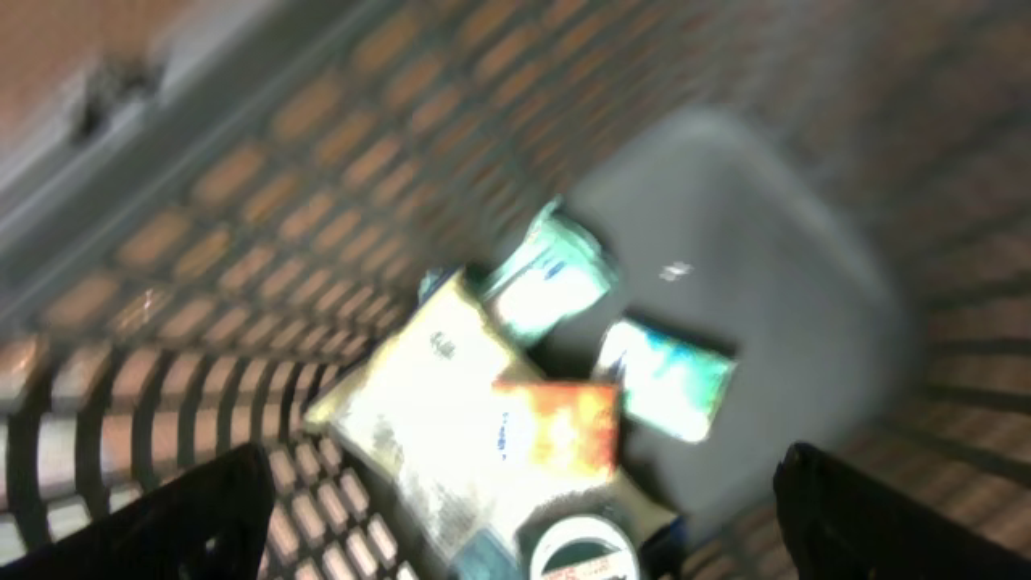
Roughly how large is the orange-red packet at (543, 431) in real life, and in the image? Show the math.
True span ≈ 7.1 cm
Endpoints: (499, 430), (616, 433)
Apparent span = √((616 - 499)² + (433 - 430)²) = 117 px
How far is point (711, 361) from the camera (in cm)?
31.2
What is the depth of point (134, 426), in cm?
23.9
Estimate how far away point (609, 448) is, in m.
0.29
